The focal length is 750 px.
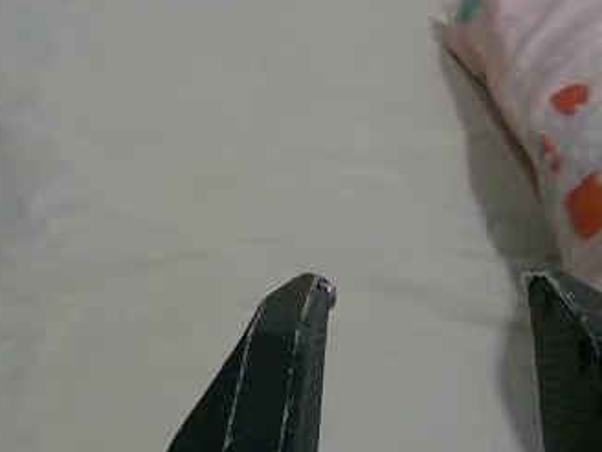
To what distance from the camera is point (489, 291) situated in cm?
38.1

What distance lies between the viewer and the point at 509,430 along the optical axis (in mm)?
311

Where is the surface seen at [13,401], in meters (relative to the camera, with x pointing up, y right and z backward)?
(-0.061, -0.099, -0.271)

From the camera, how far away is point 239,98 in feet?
1.526

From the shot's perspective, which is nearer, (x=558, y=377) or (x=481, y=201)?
(x=558, y=377)

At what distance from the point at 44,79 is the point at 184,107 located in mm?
77

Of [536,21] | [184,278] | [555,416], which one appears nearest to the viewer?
[555,416]

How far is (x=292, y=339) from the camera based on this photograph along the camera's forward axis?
8.7 cm

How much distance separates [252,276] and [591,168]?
0.176 meters

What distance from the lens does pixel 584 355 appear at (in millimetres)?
85

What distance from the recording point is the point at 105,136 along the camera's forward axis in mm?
400

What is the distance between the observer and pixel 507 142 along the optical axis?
50.5 cm

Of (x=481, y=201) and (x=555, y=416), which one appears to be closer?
(x=555, y=416)

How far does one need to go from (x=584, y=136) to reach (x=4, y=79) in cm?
31.2

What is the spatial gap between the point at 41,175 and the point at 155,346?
11.5 centimetres

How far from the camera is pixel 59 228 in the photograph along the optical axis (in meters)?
0.340

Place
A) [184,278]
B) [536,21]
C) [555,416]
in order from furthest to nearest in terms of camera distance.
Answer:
[536,21] → [184,278] → [555,416]

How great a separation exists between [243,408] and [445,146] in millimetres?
424

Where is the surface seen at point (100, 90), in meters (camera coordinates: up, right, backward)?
(0.076, -0.112, -0.434)

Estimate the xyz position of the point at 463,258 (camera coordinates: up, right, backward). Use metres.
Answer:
(-0.017, 0.087, -0.396)

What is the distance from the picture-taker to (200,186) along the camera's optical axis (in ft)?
1.268

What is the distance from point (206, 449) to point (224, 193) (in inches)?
12.40

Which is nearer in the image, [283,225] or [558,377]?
[558,377]
